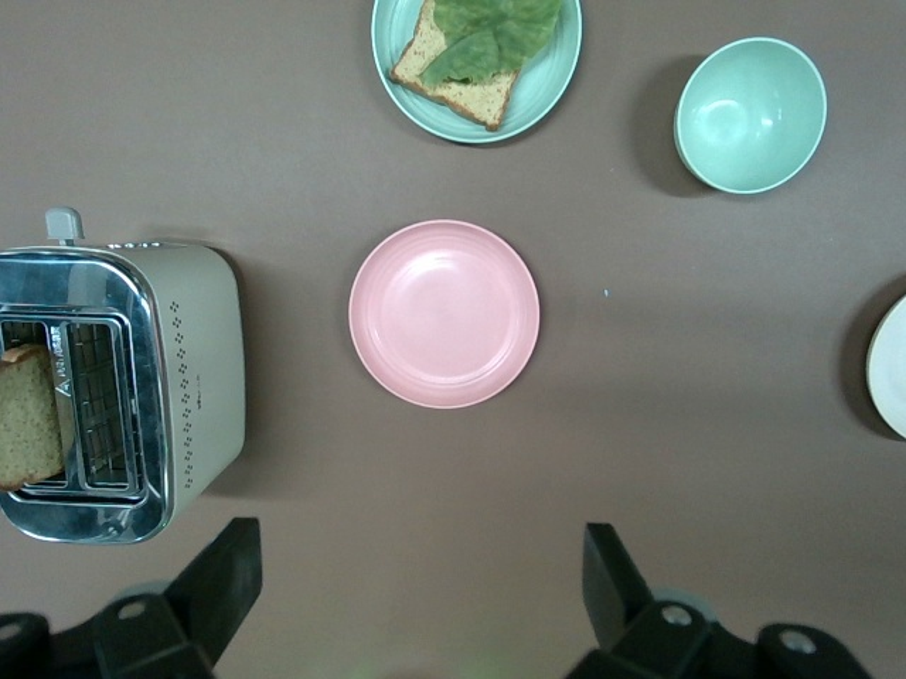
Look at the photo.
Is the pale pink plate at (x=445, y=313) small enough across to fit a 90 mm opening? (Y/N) N.
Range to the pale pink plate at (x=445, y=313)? Approximately 592 mm.
